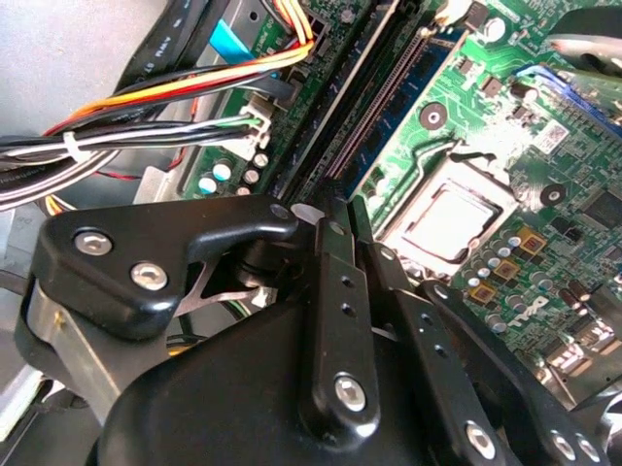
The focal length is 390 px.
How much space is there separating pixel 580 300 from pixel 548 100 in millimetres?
114

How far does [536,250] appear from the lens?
197 millimetres

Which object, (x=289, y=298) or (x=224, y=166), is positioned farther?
(x=224, y=166)

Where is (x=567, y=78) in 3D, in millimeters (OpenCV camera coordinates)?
(93, -55, 137)

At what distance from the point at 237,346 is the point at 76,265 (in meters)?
0.033

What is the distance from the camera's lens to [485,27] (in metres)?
0.148

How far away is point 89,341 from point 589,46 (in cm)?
14.8

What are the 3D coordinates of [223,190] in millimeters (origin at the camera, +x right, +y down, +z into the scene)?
(-40, -18, 179)

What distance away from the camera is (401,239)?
0.192m

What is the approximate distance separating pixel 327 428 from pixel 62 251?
2.22 inches

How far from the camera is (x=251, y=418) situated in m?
0.062

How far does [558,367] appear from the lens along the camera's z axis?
238 mm

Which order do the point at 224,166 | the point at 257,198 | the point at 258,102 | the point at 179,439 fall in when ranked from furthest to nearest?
the point at 224,166
the point at 258,102
the point at 257,198
the point at 179,439

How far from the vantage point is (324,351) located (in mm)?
73

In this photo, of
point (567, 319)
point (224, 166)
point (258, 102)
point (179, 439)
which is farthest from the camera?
point (567, 319)

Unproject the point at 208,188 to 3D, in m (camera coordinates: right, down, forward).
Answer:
(-0.046, -0.019, 0.175)

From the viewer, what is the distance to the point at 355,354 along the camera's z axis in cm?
7.6

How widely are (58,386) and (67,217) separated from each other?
12.8 centimetres

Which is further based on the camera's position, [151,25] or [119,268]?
[151,25]

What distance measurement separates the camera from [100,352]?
0.220 ft

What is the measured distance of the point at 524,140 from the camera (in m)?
0.171

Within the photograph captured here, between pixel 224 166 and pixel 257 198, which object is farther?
pixel 224 166

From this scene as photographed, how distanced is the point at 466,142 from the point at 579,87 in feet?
0.147
